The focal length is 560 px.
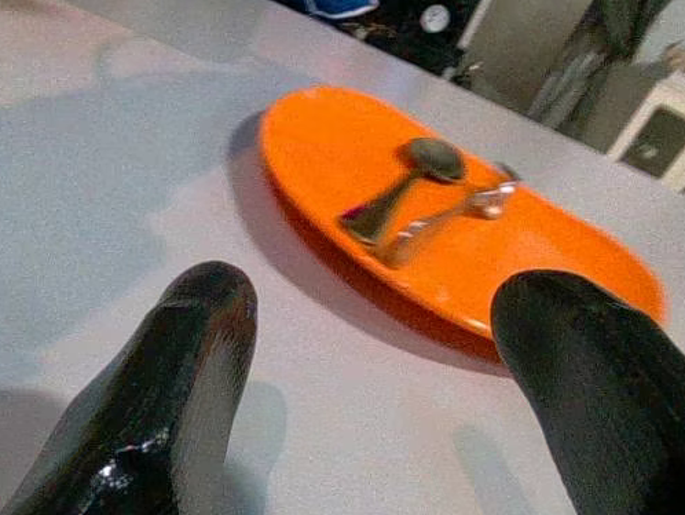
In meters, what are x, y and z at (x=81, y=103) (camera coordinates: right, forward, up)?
(-0.107, 0.224, 0.063)

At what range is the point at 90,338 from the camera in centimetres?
12.9

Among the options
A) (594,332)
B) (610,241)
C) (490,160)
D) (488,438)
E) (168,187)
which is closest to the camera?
(594,332)

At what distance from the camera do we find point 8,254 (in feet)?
0.46

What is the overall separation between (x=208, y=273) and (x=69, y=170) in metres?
0.12

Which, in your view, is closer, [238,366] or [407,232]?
[238,366]

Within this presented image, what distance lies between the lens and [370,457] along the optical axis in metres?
0.14

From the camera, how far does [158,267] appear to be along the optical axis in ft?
0.53

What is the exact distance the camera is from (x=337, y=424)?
0.14m

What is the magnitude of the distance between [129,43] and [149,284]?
0.729ft

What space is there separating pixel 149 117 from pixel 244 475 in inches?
6.88

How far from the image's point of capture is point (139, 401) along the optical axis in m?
0.06

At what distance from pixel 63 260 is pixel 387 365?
97 mm

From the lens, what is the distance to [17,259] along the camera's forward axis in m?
0.14

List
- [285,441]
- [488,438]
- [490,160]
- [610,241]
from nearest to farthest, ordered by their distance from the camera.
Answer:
[285,441], [488,438], [610,241], [490,160]

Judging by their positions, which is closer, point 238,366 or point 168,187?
point 238,366

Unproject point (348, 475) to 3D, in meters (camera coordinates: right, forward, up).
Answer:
(0.001, 0.130, -0.051)

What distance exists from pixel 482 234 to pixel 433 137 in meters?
0.10

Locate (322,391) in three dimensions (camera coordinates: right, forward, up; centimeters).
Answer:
(-0.6, 15.0, -3.6)

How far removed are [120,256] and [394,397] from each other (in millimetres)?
88

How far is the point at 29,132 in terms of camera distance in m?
0.19

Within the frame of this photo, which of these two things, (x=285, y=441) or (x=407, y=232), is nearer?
(x=285, y=441)

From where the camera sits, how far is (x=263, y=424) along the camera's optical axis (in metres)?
0.13
